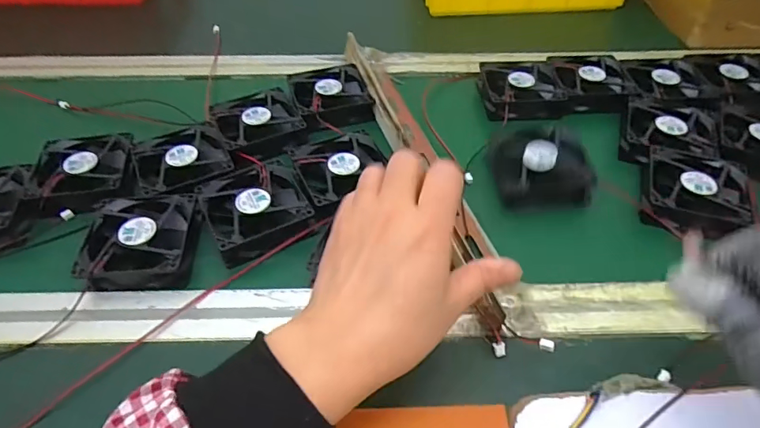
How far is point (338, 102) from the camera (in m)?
0.521
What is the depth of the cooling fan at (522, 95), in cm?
53.5
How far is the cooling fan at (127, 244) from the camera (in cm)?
39.3
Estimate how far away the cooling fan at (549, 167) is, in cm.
44.9
